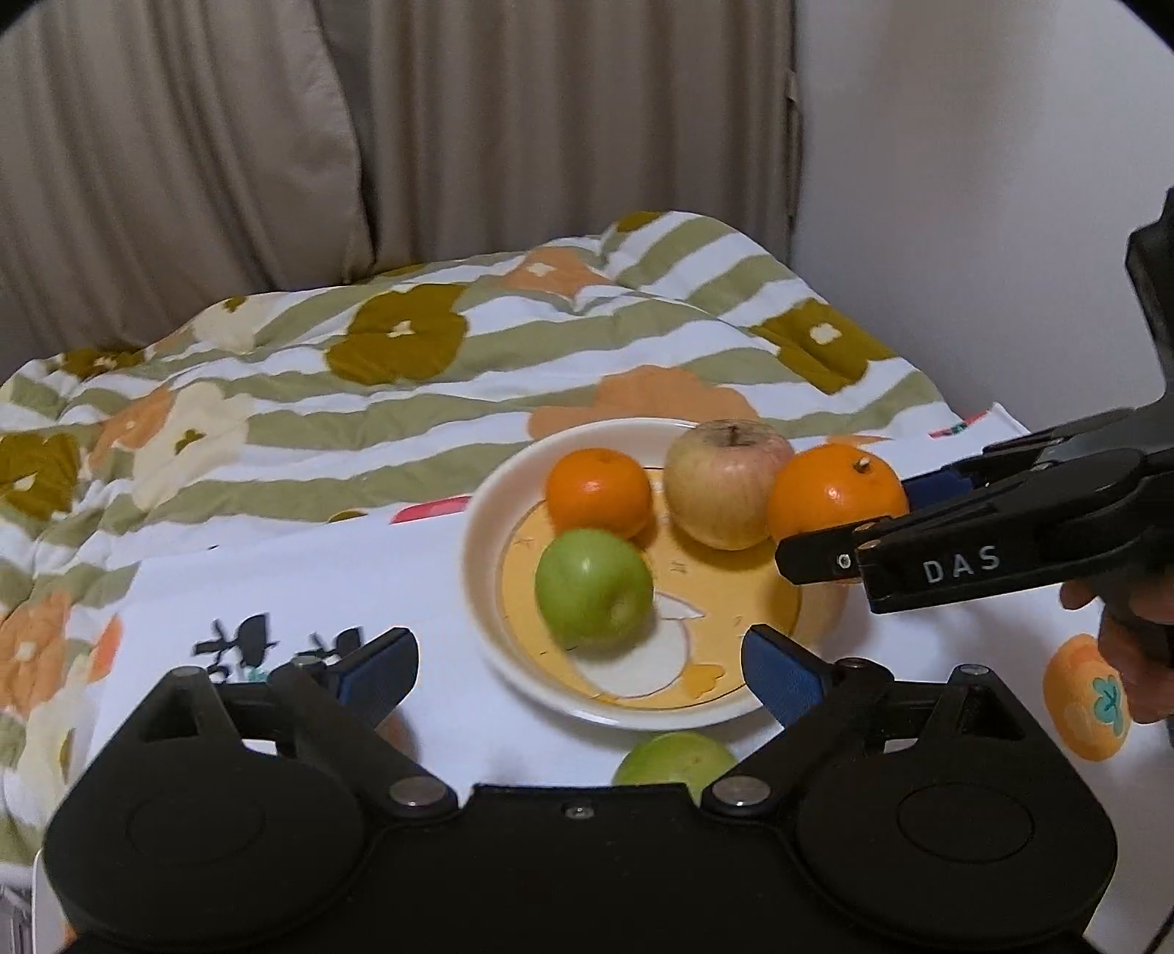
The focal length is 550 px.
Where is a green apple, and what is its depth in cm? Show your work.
Position in the image: (593, 581)
Edge pixels: (592, 529), (596, 647)
Apparent span = sqrt((596 - 592)^2 + (647 - 529)^2) = 118 px
Actual span: about 5.4 cm
Depth = focal length * actual span / apparent span = 550 * 5.4 / 118 = 25.2 cm
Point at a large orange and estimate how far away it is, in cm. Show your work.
Position in the image: (596, 488)
Edge pixels: (546, 487), (651, 496)
Apparent span = sqrt((651 - 546)^2 + (496 - 487)^2) = 105 px
Actual span: about 5.6 cm
Depth = focal length * actual span / apparent span = 550 * 5.6 / 105 = 29.3 cm
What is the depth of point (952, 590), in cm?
11.2
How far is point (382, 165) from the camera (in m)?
0.93
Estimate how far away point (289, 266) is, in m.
1.01
